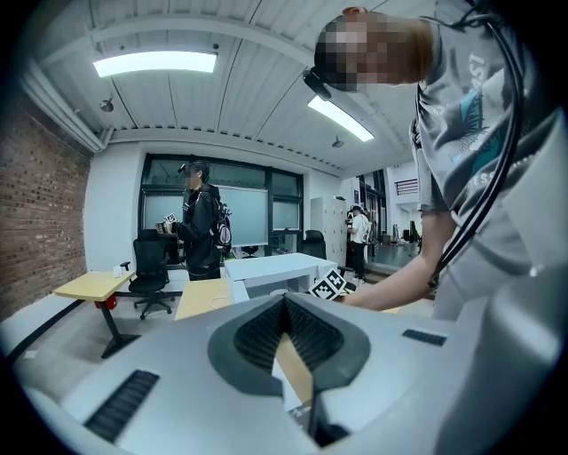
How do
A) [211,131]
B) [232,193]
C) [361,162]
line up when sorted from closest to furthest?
[211,131] < [232,193] < [361,162]

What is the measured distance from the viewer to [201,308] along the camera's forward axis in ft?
1.962

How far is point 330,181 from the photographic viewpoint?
3667 mm

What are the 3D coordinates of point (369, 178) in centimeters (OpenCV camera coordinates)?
(333.2, -192.2, 450.7)

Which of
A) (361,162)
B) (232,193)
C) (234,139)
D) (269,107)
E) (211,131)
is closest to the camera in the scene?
(269,107)

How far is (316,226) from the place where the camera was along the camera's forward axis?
3072 millimetres

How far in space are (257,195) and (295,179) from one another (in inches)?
49.11

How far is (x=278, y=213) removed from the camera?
323.4 cm

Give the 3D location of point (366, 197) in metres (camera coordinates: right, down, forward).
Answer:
(3.129, -1.121, 4.507)

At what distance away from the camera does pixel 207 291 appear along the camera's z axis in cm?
79.9

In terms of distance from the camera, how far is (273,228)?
3170mm

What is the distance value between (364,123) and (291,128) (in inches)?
50.92

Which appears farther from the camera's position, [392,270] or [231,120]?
[392,270]

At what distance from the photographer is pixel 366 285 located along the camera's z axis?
96.78 inches

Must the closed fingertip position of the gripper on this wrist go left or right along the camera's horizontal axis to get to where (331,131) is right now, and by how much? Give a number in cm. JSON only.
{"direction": "right", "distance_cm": 88.1}

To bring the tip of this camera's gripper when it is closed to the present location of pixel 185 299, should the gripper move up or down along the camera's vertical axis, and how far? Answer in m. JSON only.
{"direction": "down", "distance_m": 0.393}

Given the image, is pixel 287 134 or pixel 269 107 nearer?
pixel 269 107

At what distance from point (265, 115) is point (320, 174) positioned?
219.2cm

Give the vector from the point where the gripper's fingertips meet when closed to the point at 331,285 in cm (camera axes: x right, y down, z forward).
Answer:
(11.1, 9.4, 19.9)

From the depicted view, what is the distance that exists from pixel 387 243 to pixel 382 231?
68.7cm

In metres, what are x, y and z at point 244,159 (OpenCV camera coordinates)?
(-0.859, -1.465, 2.626)

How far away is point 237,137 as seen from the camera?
2.240 metres

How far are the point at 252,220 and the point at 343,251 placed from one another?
2.468 m

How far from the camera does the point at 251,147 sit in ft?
7.945

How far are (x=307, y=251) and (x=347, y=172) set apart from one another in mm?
3142

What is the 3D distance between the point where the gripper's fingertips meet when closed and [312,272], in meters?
0.497
